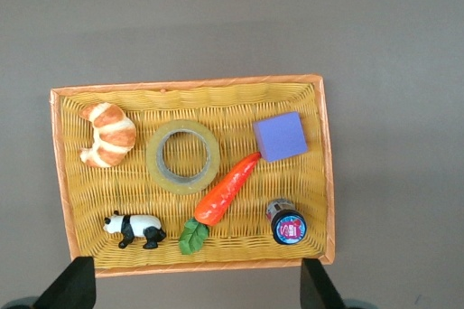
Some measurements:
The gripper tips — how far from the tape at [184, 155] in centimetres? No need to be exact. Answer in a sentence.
The separation between the fingertips and the tape at [184, 155] measures 41 cm.
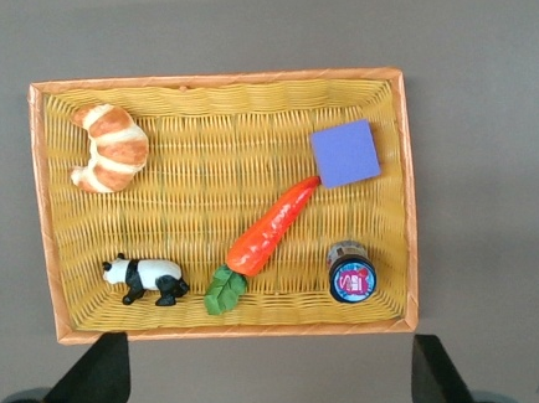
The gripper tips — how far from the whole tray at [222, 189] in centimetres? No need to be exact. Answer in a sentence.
The separation between the fingertips and the whole tray at [222, 189] measures 42 cm.
